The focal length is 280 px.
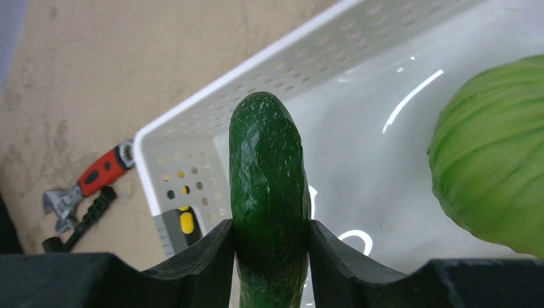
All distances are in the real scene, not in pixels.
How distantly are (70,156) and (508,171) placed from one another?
1.663 feet

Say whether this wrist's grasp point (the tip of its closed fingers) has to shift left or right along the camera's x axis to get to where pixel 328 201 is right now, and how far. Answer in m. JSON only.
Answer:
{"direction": "right", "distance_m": 0.045}

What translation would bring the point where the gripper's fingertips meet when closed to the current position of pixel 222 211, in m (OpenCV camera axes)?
(-0.049, 0.014, 0.113)

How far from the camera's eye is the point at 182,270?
7.5 cm

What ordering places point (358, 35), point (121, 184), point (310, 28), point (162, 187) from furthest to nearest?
point (121, 184), point (162, 187), point (358, 35), point (310, 28)

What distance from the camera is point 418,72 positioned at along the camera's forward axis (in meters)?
0.19

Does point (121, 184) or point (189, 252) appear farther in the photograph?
point (121, 184)

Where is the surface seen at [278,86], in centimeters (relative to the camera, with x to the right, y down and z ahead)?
(0.1, -5.1, 20.2)

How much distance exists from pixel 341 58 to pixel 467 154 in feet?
0.34

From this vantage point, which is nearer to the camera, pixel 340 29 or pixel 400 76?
pixel 340 29

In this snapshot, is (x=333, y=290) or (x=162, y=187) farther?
(x=162, y=187)

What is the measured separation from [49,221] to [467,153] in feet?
1.95

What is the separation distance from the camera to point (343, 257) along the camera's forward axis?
0.285 feet

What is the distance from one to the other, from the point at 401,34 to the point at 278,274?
0.544ft

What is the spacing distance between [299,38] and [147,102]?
240 mm

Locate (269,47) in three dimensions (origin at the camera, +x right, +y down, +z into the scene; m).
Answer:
(-0.004, -0.061, 0.154)

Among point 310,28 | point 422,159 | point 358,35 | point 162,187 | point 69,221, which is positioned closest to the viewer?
point 310,28

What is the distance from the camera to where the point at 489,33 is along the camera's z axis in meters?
0.17

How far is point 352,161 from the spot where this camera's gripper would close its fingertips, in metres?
0.10

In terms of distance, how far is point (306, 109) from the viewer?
230 mm

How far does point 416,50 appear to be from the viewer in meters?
0.19

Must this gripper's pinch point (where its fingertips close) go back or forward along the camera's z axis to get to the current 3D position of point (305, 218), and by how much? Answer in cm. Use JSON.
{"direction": "back", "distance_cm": 2.1}

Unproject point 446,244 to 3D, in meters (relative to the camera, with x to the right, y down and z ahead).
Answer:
(0.119, 0.061, 0.195)

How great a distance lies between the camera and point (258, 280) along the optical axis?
123 mm

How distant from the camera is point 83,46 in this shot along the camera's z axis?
370mm

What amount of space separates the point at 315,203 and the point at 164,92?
0.676 feet

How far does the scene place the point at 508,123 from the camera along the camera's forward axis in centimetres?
10.6
